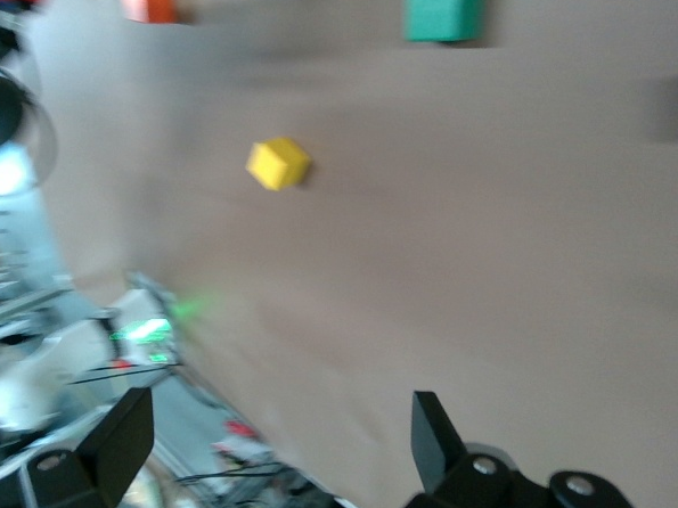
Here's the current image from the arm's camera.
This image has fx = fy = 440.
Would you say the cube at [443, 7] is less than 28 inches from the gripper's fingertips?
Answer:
yes
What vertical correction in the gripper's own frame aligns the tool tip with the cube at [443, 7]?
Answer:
9.3 inches up
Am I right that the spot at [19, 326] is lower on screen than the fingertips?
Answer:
no
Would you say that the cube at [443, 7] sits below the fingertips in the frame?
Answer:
no
